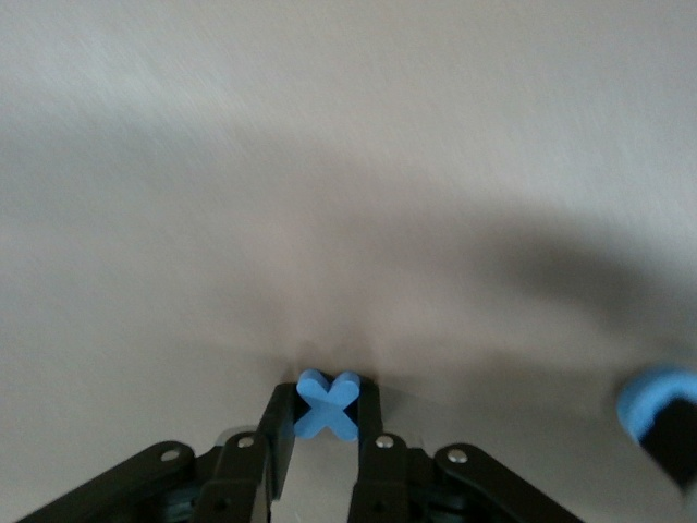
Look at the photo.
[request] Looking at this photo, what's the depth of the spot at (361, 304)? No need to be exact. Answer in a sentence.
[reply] From the lens, the spot at (361, 304) is about 0.15 metres away.
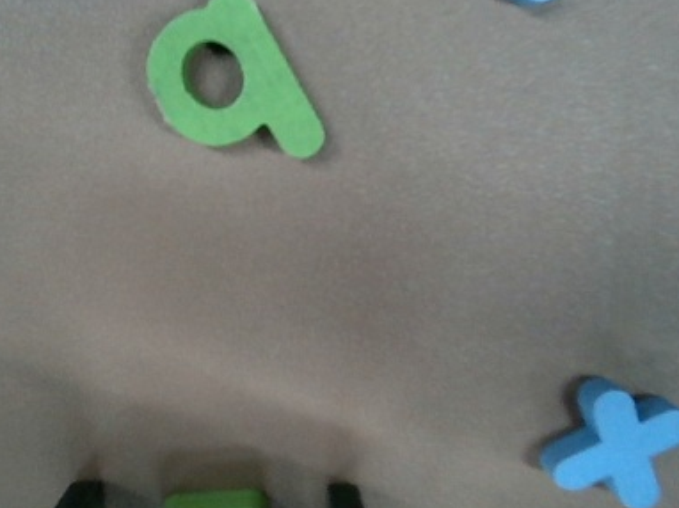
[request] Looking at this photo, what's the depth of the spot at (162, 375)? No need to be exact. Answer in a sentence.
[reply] From the lens, the spot at (162, 375) is about 0.14 metres away.
